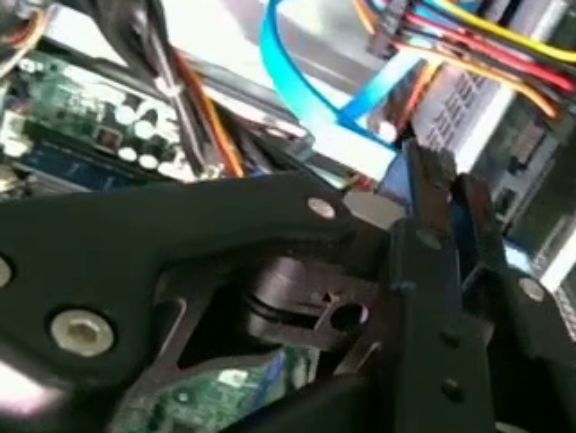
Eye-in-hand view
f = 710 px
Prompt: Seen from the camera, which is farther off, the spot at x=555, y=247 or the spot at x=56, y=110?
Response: The spot at x=56, y=110

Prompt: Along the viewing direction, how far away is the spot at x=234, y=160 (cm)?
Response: Approximately 27.7 cm

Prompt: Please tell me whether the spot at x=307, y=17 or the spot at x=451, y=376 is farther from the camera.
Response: The spot at x=307, y=17

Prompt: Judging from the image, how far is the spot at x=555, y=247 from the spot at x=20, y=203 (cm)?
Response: Approximately 14.7 cm

